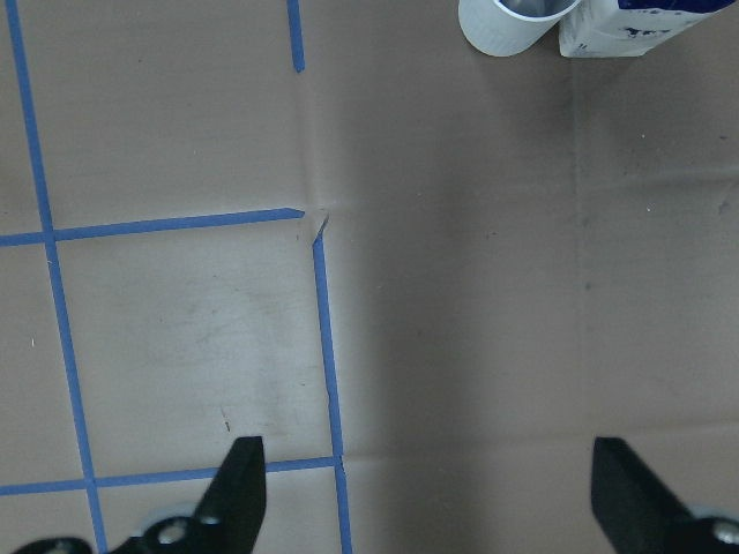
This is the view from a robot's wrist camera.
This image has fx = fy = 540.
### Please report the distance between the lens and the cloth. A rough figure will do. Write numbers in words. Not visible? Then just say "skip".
skip

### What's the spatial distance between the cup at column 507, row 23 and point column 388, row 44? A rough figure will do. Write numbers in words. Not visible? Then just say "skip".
Eleven centimetres.

